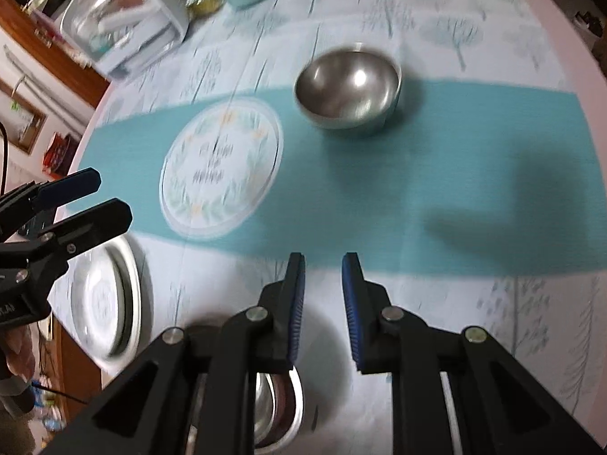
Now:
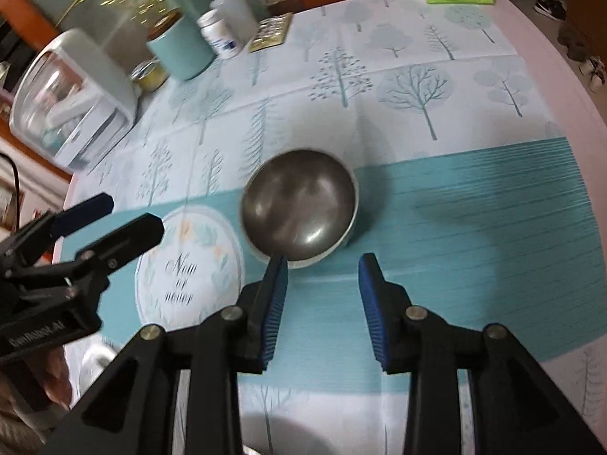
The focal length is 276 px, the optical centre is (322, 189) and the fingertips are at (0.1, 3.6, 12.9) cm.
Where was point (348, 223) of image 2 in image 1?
[389, 106]
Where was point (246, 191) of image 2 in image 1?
[302, 72]
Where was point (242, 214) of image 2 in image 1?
[296, 87]
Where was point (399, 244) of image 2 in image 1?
[424, 140]
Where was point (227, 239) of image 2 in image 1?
[269, 123]
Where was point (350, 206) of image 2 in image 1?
[393, 94]
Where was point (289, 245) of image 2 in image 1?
[336, 113]
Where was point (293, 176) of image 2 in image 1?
[348, 65]
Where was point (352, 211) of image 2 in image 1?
[394, 98]
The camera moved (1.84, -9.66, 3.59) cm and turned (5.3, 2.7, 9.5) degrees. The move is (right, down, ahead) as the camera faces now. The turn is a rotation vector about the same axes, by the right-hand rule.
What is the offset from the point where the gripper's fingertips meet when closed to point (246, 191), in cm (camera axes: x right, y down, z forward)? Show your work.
In image 1: (302, 72)
Lens distortion: too large to triangulate
Estimated depth ≈ 25.7 cm
Right of the camera ≈ -7.3 cm
Down from the camera ≈ 0.2 cm
From the fingertips = (right, down, depth) − fingertips = (-7.3, 0.2, 25.7) − (0.1, 3.6, 12.9) = (-7.4, -3.4, 12.8) cm
Would closing now pinch that exact spot? no
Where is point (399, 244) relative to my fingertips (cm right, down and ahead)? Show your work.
In image 1: (424, 140)
Lens distortion: too large to triangulate
Estimated depth ≈ 24.9 cm
Right of the camera ≈ 7.2 cm
Down from the camera ≈ 5.2 cm
From the fingertips = (right, down, depth) − fingertips = (7.2, 5.2, 24.9) − (0.1, 3.6, 12.9) = (7.1, 1.6, 12.0) cm
Would closing now pinch that exact spot? no
